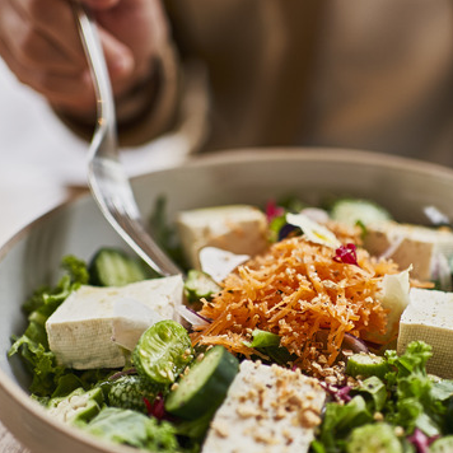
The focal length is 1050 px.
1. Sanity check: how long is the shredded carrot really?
Around 78 millimetres.
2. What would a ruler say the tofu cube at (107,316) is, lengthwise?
Around 57 millimetres.
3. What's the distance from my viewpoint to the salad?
Around 399 millimetres.
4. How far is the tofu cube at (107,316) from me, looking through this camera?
Around 403 millimetres.
